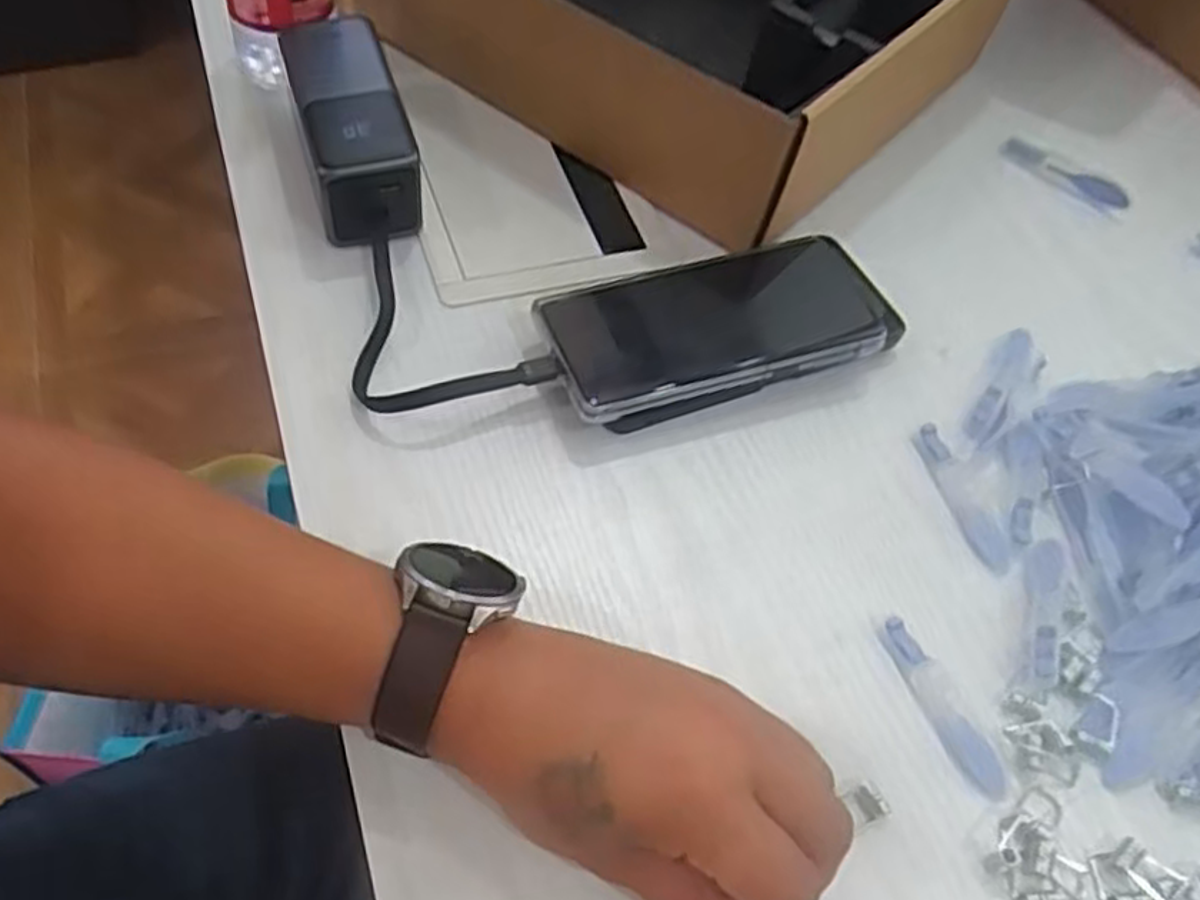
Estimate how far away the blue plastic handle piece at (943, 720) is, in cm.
36.2
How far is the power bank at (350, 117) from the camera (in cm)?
49.6
